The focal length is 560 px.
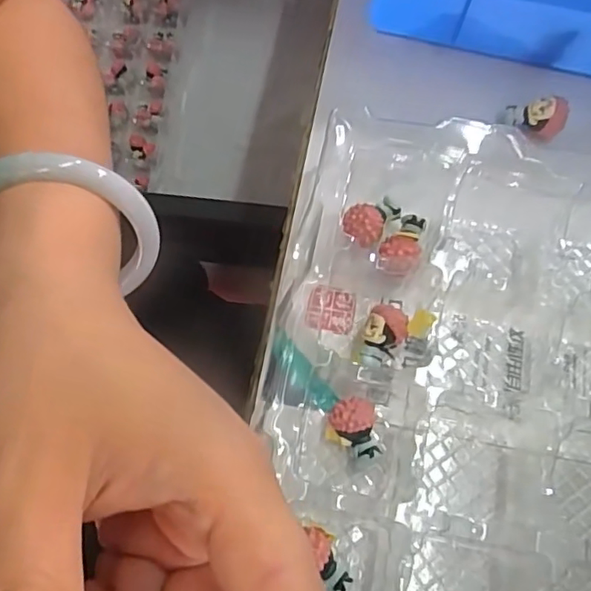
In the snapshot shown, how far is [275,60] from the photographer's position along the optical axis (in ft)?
2.296

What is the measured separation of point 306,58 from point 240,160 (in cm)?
14.4

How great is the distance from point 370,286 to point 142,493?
18.3 cm

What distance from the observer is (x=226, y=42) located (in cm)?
71.0

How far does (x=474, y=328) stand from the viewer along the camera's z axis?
26.9 centimetres

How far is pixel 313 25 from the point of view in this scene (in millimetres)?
707

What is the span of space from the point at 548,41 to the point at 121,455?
30.6 cm

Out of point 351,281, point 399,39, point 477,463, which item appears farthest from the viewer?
point 399,39

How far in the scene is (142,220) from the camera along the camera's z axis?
0.611 ft

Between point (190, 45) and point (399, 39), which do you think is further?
point (190, 45)

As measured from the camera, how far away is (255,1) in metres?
0.709

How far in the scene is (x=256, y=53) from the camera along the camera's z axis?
0.705 metres

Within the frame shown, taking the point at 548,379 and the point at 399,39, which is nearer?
the point at 548,379

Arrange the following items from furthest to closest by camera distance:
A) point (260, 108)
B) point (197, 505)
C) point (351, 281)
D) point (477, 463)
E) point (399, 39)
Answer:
point (260, 108), point (399, 39), point (351, 281), point (477, 463), point (197, 505)

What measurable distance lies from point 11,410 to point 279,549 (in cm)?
5.9

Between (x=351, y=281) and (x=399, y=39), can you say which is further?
(x=399, y=39)

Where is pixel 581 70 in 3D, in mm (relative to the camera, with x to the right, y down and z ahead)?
(153, -120, 323)

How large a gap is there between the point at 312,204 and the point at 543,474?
162 mm

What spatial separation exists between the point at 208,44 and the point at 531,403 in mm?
619

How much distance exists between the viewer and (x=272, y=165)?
0.688 meters

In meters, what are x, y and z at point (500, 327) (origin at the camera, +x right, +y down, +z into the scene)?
(0.096, 0.016, 0.270)

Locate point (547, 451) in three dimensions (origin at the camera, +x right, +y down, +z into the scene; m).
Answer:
(0.110, 0.068, 0.251)

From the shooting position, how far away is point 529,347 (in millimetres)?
268
